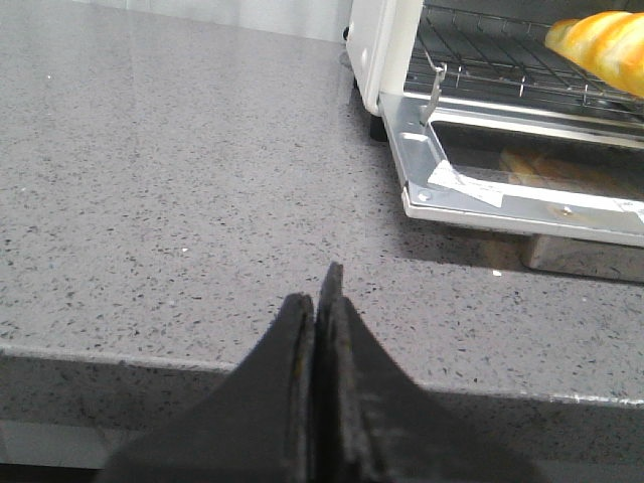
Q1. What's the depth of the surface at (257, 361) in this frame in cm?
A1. 8 cm

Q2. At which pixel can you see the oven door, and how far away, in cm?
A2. (523, 196), 26 cm

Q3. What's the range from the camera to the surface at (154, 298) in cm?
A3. 20 cm

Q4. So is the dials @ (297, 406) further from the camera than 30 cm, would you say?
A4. not found

